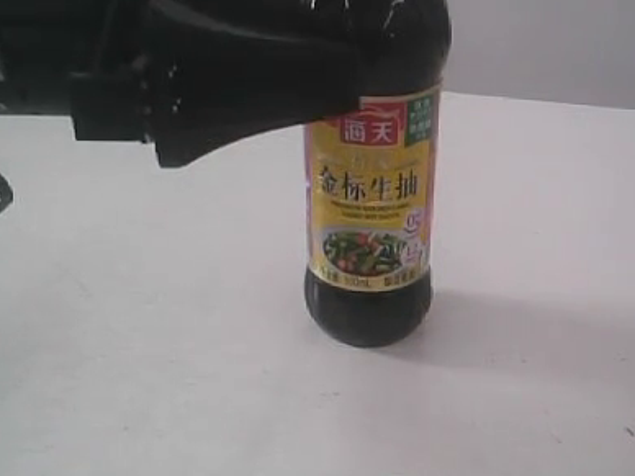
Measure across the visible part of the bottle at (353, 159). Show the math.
Physical size: about 5.5 cm
Edge pixels: (306, 160), (433, 159)
Size in the image = sqrt((433 - 306)^2 + (160 - 159)^2) = 127 px
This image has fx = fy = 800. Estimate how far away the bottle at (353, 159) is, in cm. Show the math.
Depth = focal length * physical size / size in the image = 800 * 5.5 / 127 = 34.6 cm
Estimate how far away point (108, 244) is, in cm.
47.3
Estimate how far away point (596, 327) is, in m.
0.430
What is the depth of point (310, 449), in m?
0.349
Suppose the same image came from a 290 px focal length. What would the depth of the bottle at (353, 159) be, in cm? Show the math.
Depth = focal length * physical size / size in the image = 290 * 5.5 / 127 = 12.6 cm
